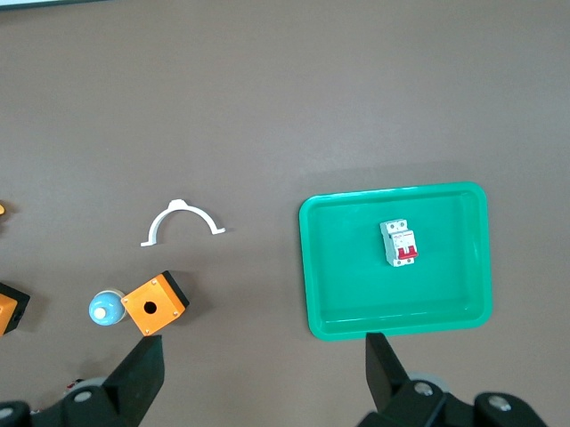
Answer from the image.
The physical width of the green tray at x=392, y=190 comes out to 0.329 m.
